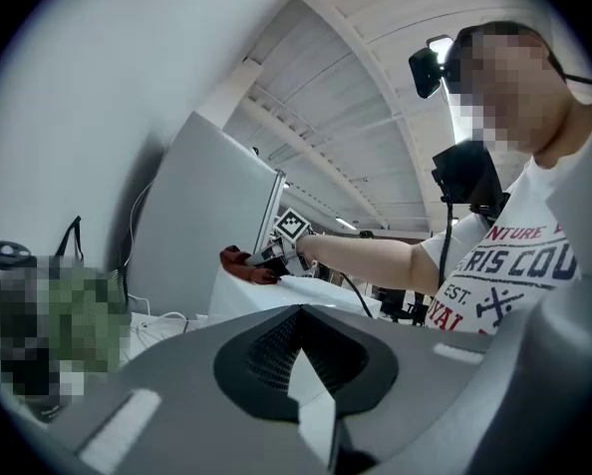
less depth (the spot at 321,225 vs the spot at 276,158): the spot at 276,158
the spot at 269,140 rearward offset from the spot at 210,335: 2.39 m
depth reading for the spot at 313,160: 2.45 m
the spot at 161,187 depth value: 0.39 m
range the spot at 161,187 to the spot at 269,140: 2.62 m
depth reading for the spot at 388,250: 0.29 m
